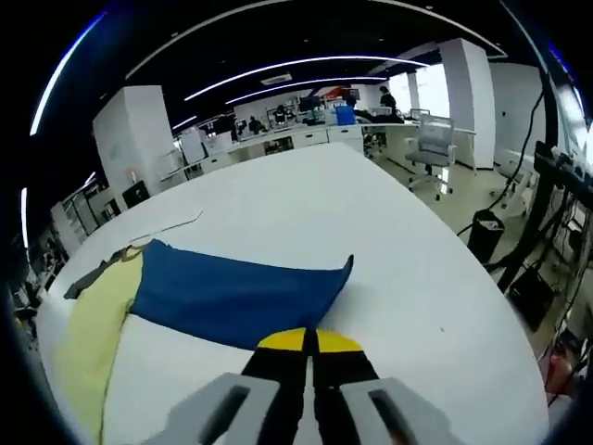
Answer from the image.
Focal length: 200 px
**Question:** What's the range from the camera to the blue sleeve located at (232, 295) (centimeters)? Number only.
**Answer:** 20

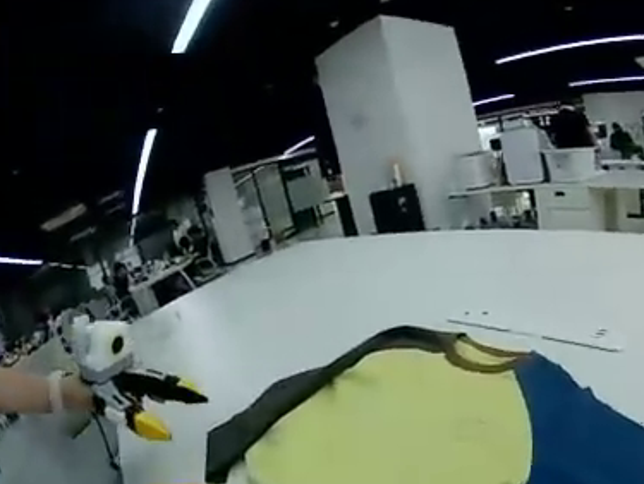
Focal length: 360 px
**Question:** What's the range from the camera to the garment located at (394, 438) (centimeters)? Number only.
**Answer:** 32

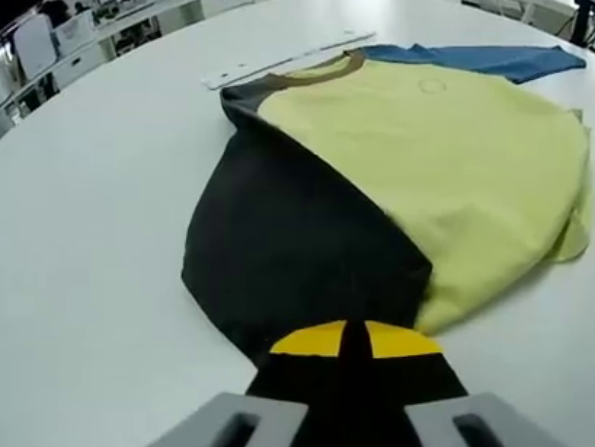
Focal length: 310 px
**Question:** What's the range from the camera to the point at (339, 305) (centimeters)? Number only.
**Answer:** 14

